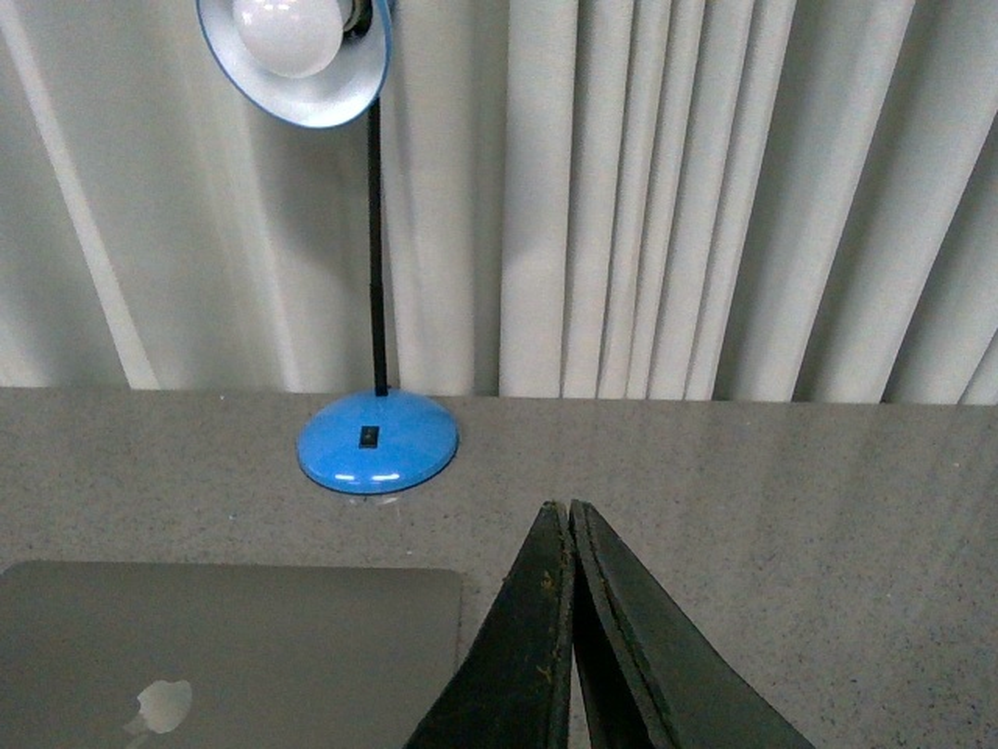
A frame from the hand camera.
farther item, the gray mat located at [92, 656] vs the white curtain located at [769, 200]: the white curtain
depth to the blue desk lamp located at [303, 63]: 35.4cm
